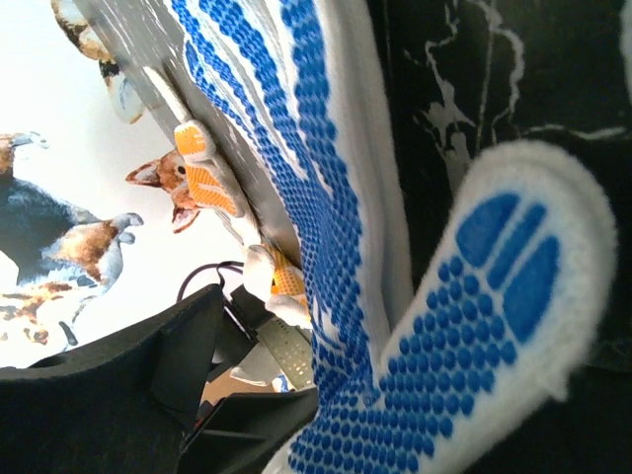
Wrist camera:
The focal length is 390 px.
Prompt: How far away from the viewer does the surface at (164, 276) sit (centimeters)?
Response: Around 78.6 cm

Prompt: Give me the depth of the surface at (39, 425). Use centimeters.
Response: Around 5.2 cm

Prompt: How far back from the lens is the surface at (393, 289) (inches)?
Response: Around 3.4 in

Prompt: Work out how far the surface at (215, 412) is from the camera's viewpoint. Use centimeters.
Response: Around 20.1 cm

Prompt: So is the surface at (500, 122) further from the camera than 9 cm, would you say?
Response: No

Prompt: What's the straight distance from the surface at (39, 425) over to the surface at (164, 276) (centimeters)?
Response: Around 78.4 cm

